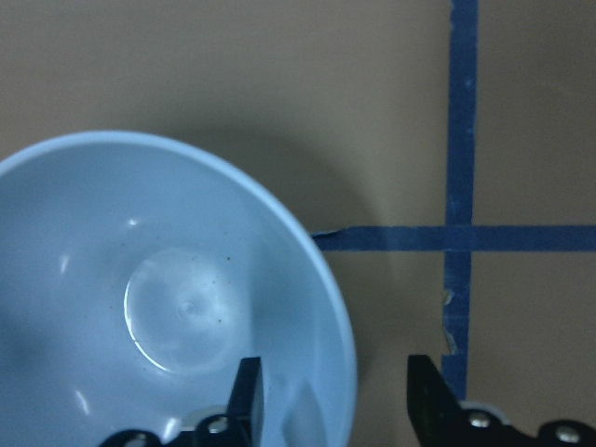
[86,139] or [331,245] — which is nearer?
[86,139]

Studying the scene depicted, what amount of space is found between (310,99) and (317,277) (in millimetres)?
71

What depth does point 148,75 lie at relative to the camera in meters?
0.18

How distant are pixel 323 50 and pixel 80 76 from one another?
0.10 meters

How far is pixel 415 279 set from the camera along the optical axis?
0.571 feet

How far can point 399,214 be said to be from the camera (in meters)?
0.17

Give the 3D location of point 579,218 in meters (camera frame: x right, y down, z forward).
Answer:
(0.107, -0.003, 0.165)

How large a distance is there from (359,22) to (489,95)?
5.6cm

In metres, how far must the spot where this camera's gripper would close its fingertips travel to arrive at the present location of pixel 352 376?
0.02

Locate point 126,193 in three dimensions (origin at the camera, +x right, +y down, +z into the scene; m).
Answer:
(-0.063, -0.012, 0.157)

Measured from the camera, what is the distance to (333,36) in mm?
167

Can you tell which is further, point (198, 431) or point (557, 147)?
point (557, 147)

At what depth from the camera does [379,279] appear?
0.18 metres

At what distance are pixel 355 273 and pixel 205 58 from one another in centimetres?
10.6

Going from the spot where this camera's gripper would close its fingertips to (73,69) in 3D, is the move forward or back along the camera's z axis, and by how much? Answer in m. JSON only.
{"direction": "forward", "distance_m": 0.020}

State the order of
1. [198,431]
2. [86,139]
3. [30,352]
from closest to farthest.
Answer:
1. [198,431]
2. [86,139]
3. [30,352]

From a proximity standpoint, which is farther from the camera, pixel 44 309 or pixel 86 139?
pixel 44 309

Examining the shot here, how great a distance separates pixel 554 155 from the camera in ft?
0.54

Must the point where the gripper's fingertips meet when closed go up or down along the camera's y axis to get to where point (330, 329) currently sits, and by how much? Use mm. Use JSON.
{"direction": "up", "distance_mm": 21}

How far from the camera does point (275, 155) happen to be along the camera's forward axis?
0.17m

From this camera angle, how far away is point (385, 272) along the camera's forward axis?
17.5 centimetres

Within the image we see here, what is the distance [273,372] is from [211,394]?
0.03m

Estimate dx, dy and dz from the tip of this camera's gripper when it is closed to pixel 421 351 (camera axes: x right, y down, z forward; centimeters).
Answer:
(3.7, -0.6, 1.7)

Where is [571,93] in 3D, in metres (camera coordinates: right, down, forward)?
(0.101, -0.049, 0.161)

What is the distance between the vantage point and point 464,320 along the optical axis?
174 mm

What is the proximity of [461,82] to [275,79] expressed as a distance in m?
0.07

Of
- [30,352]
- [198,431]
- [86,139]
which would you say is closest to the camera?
[198,431]
